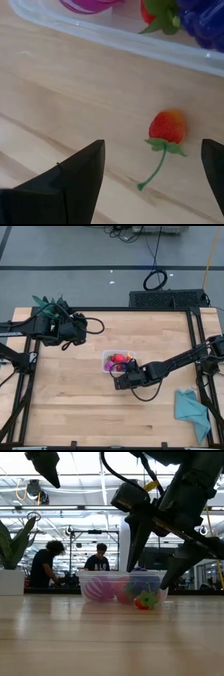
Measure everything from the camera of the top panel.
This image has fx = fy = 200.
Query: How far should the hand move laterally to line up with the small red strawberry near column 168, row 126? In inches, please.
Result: Right 0.5 inches
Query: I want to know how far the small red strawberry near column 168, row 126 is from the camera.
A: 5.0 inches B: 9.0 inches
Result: A
